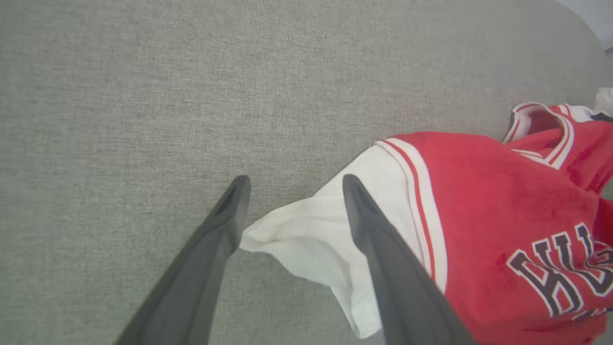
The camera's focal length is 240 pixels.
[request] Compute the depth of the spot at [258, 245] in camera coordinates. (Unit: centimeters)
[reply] 14
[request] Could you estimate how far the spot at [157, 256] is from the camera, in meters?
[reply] 0.13
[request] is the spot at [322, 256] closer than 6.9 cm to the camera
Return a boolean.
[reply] false
